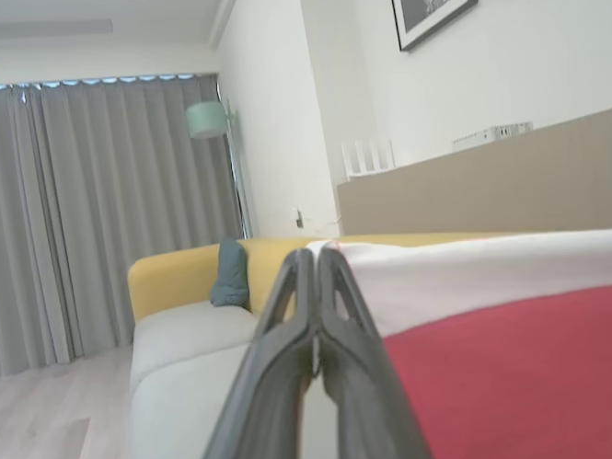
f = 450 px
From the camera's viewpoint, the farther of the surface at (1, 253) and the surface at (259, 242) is the surface at (1, 253).
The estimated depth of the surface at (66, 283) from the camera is 11.2 feet.
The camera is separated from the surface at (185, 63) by 12.4 feet.
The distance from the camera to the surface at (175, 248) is 12.1 feet.
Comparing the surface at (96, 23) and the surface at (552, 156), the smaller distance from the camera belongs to the surface at (552, 156).
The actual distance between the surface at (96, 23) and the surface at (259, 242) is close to 7.1 feet.
